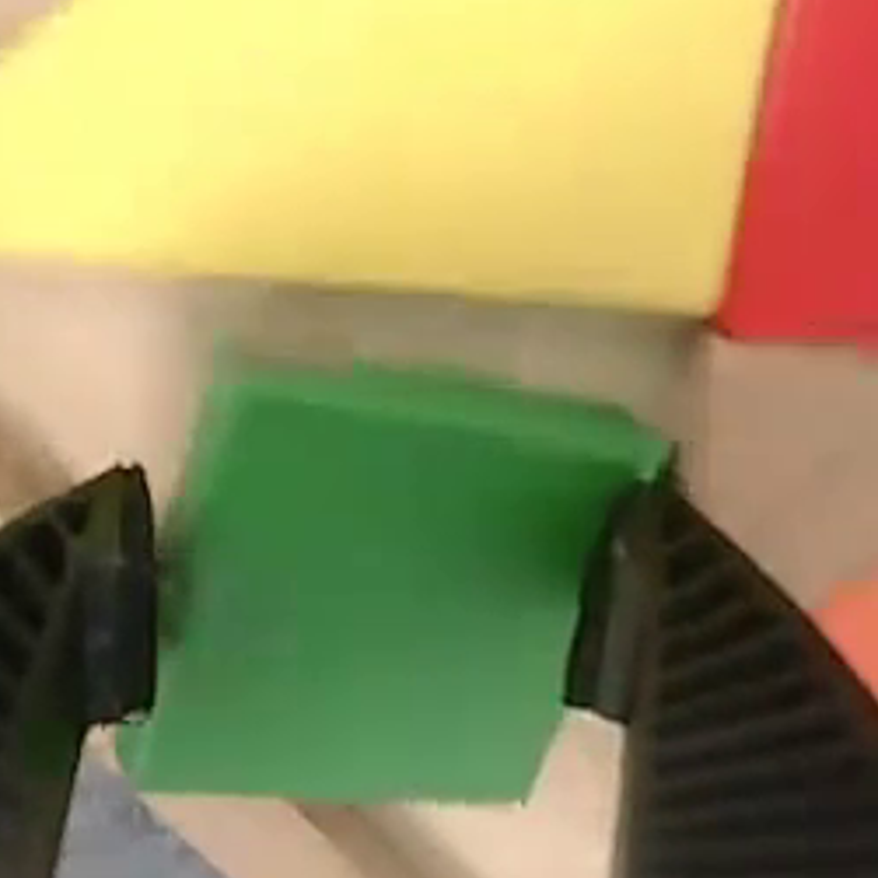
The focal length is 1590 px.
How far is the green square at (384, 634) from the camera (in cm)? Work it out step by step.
Actual size: about 3.9 cm
Endpoints: (348, 803), (441, 372)
Size in pixels = sqrt((441 - 348)^2 + (803 - 372)^2) = 441 px
Depth = focal length * actual size / size in pixels = 1590 * 3.9 / 441 = 14.1 cm
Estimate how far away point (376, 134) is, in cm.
12.1
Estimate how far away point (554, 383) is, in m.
0.134
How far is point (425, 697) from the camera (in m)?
0.133
